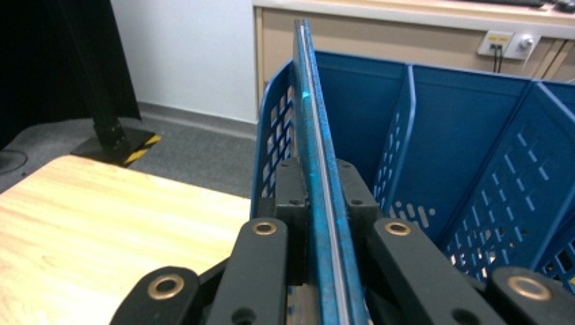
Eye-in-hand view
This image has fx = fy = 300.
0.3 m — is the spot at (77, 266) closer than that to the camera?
No

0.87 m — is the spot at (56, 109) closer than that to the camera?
No

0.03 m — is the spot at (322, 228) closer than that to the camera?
No

